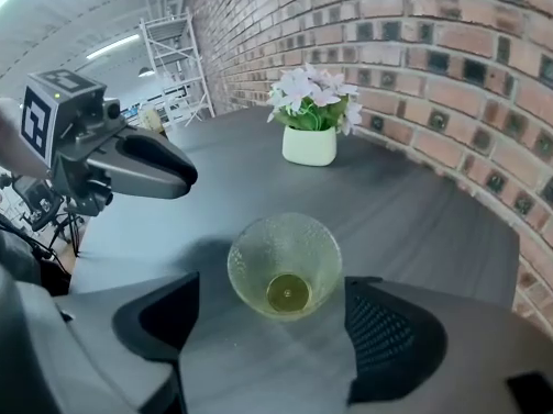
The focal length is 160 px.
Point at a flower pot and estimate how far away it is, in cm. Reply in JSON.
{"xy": [302, 147], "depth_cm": 34.6}
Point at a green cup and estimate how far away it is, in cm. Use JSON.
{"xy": [265, 255], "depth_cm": 14.7}
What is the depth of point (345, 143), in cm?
43.2
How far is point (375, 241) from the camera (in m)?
0.21
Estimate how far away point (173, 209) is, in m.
0.31
